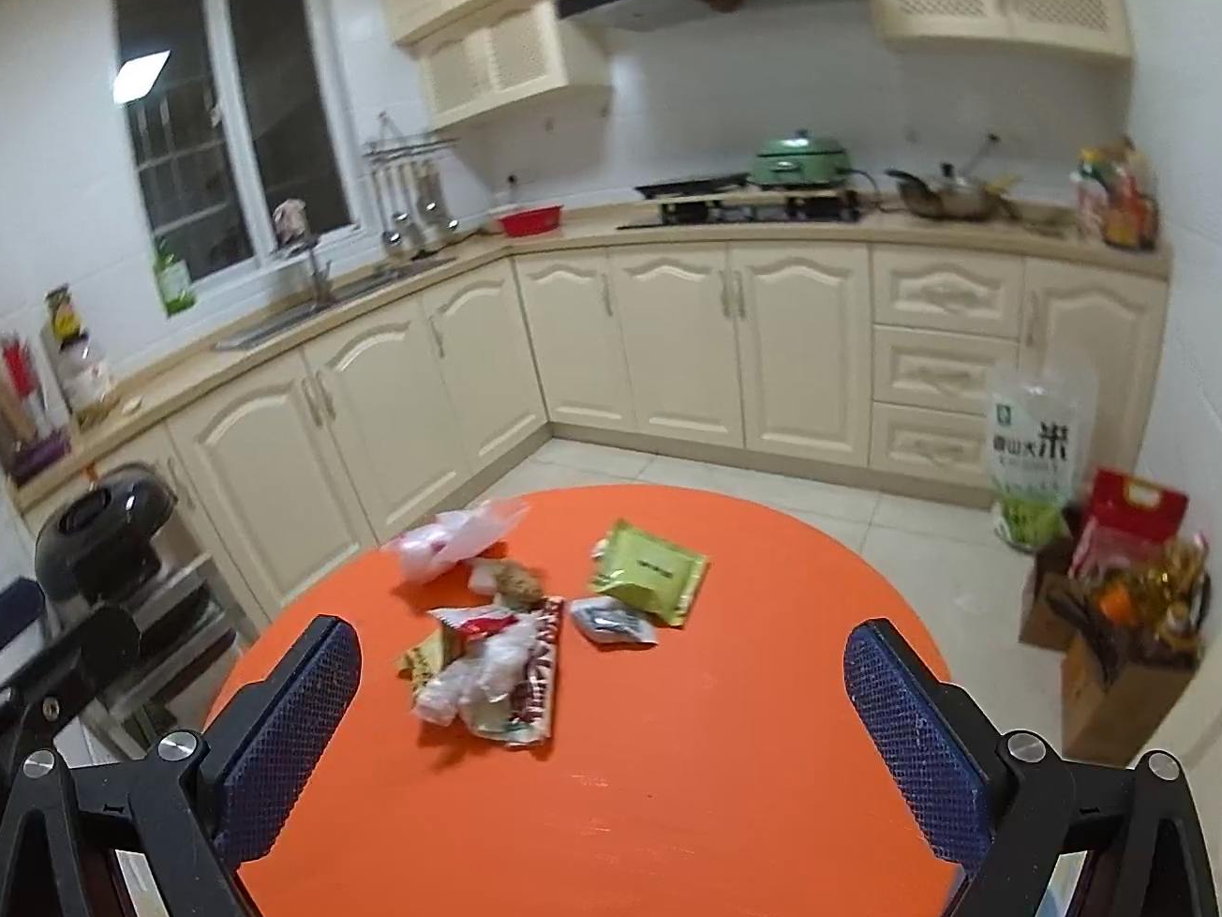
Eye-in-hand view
Tell me how wide the green packet at (648, 572) is. Give it in centimeters. Just the number. 7.5
What's the camera's distance to the green packet at (648, 572) (centimeters)? Just the number. 41.2
